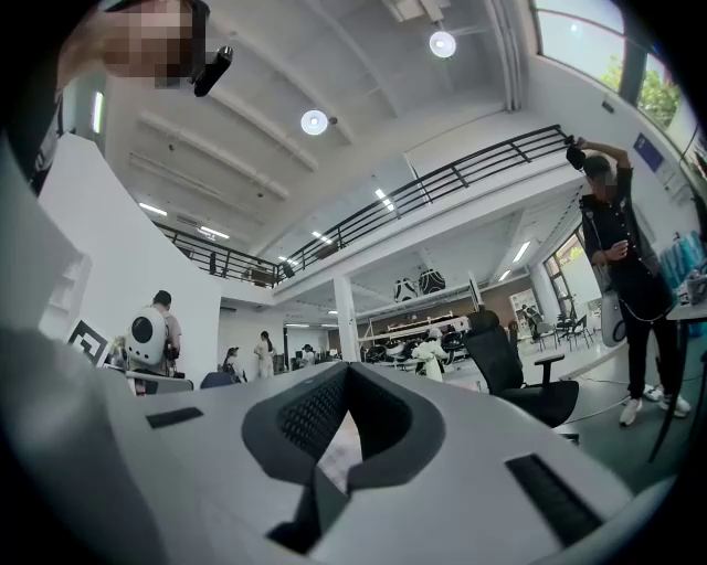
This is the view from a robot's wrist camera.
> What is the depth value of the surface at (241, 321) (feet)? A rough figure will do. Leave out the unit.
14
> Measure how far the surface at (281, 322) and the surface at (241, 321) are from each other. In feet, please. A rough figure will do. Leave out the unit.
4
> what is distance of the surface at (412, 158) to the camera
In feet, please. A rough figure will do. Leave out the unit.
10
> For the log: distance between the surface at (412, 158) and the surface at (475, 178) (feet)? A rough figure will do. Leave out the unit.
5
